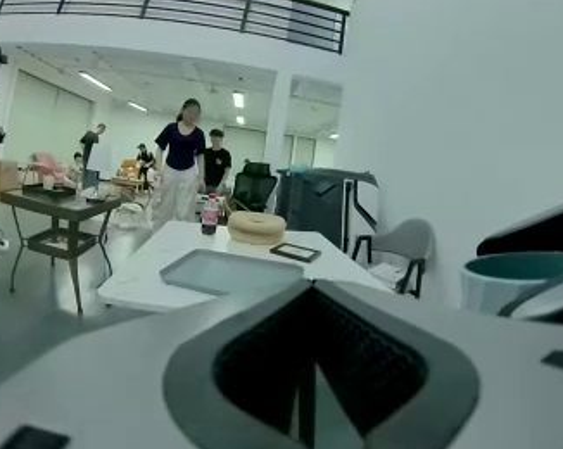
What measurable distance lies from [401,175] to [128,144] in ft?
20.736

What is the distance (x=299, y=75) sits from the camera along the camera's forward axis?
9.964 feet

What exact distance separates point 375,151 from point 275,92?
1.597m

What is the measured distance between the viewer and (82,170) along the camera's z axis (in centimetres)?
524.0

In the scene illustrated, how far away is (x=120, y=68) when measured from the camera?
3762 mm

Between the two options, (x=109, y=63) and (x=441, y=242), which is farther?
(x=109, y=63)

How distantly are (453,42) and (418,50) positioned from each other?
41.3cm

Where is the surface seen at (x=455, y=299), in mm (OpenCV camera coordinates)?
(996, 493, 1385)

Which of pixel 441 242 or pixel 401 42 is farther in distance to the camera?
pixel 401 42

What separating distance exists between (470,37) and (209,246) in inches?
74.98

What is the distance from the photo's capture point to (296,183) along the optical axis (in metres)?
1.939

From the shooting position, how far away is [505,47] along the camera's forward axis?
2.954 feet

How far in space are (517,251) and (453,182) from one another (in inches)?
62.20

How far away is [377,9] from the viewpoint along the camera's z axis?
2.221m

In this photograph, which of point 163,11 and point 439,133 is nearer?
point 439,133

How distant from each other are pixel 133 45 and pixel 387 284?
3935mm

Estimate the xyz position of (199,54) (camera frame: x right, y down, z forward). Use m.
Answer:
(-1.133, -2.144, 2.850)

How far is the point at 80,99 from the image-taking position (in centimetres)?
511.6

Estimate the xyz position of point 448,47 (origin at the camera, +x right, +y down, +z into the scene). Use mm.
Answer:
(1177, -1184, 1315)

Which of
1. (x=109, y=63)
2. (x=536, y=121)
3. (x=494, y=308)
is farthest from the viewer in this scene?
(x=109, y=63)

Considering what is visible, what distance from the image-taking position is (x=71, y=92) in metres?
4.887

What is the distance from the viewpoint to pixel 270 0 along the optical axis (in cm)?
286.4

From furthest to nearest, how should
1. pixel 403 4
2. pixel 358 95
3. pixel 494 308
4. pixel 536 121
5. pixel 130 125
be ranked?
1. pixel 130 125
2. pixel 358 95
3. pixel 403 4
4. pixel 536 121
5. pixel 494 308
